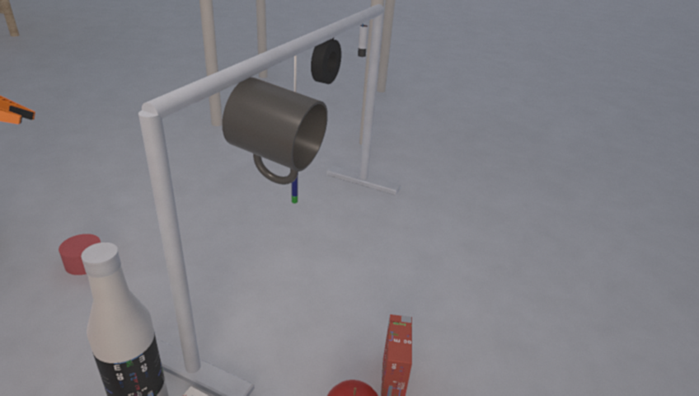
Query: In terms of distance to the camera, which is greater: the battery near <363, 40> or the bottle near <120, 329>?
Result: battery
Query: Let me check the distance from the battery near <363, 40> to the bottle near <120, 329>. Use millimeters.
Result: 570
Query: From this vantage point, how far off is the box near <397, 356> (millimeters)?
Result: 542
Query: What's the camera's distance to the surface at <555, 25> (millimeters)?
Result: 2466
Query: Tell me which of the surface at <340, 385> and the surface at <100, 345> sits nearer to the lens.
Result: surface at <100, 345>
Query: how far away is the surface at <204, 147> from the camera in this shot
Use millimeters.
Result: 1114
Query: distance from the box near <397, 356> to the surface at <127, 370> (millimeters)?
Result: 284
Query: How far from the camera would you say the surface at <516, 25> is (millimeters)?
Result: 2407
